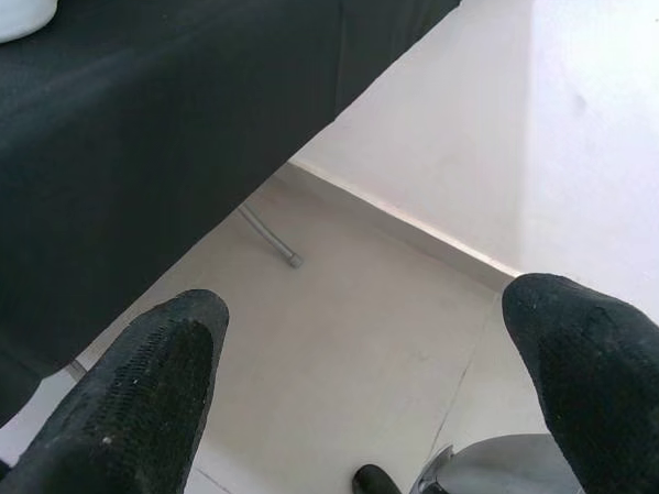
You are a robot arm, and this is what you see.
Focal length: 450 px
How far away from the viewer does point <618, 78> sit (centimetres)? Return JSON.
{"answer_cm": 62.6}

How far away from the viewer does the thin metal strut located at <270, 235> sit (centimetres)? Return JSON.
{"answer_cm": 110.9}

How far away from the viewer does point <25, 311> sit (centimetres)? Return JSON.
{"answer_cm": 19.7}

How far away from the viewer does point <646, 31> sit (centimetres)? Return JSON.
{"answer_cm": 58.0}

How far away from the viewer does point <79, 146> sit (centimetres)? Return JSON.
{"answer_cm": 18.7}

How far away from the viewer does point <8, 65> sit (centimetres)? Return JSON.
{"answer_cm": 18.1}

